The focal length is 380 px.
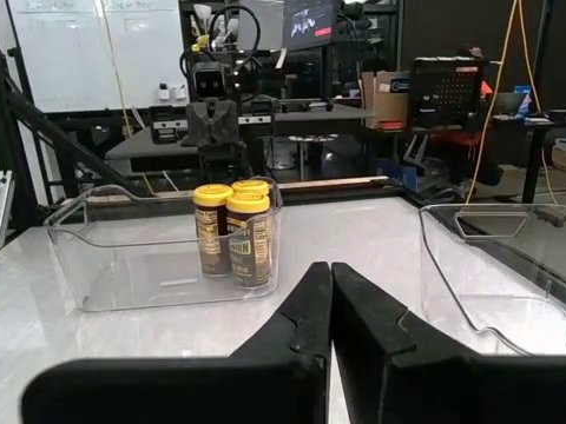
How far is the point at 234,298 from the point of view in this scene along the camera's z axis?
1.468ft

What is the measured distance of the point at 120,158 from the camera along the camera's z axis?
1077 millimetres

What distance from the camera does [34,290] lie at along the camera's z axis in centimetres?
48.6

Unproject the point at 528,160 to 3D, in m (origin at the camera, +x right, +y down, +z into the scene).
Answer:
(1.513, -0.316, 2.292)

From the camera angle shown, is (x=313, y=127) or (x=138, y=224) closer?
(x=138, y=224)

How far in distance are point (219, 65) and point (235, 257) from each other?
0.286 m

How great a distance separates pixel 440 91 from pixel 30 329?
82.02 inches

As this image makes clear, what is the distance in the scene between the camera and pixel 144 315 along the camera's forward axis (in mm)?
423

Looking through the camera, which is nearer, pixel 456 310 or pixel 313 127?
pixel 456 310

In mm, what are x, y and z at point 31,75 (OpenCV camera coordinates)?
(-1857, -1006, 2869)

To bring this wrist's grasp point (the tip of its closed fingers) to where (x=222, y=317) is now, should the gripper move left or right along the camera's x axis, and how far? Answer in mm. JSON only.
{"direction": "left", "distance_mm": 79}

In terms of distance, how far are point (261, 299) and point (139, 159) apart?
0.779 metres

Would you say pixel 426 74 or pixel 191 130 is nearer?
pixel 191 130

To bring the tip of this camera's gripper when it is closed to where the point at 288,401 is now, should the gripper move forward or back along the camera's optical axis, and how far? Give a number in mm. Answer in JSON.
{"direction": "back", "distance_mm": 73}

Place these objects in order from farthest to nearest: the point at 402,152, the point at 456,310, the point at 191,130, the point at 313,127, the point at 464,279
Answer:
the point at 402,152 → the point at 313,127 → the point at 191,130 → the point at 464,279 → the point at 456,310

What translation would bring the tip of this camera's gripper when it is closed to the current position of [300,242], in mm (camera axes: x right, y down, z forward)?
(13, 28, 487)

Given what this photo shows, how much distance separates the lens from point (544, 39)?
7.864 ft

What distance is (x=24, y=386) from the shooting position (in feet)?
1.085

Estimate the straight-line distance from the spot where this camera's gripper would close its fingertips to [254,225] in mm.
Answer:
323

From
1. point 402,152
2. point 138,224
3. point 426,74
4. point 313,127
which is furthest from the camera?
point 402,152

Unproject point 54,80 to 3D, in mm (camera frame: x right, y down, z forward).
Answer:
(-1702, -983, 2899)

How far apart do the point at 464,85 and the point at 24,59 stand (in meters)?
3.000

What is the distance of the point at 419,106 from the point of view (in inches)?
80.23

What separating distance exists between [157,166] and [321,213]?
0.583 meters

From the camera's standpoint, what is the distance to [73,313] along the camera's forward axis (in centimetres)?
43.3

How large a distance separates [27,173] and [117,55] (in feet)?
8.429

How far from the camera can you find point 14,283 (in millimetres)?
506
